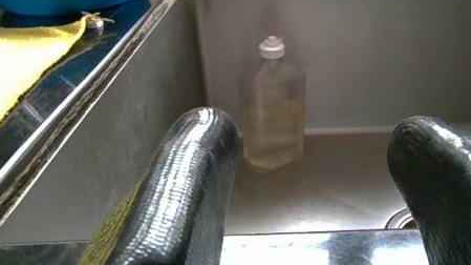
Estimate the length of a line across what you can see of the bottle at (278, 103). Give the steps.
Actual size ≈ 7.7 cm
Opposite edges: (245, 103), (304, 103)
Size in pixels = 304 - 245 = 59 px
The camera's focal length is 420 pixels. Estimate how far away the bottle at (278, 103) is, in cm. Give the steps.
Distance from the camera = focal length · actual size / size in pixels = 420 · 7.7 / 59 = 54.8 cm
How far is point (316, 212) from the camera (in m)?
0.479
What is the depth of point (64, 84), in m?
0.231
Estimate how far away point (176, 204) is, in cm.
6.3
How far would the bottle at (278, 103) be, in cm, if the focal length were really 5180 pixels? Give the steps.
Distance from the camera = focal length · actual size / size in pixels = 5180 · 7.7 / 59 = 676.0 cm
